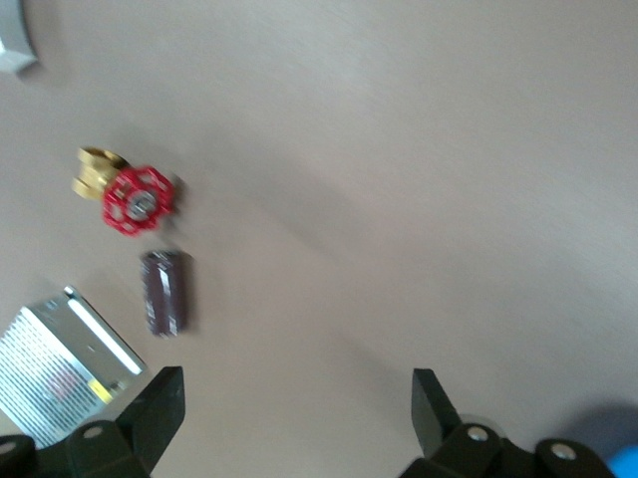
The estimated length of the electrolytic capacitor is 0.067 meters.
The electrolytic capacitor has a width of 0.032 meters.
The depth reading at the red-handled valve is 0.254 meters.
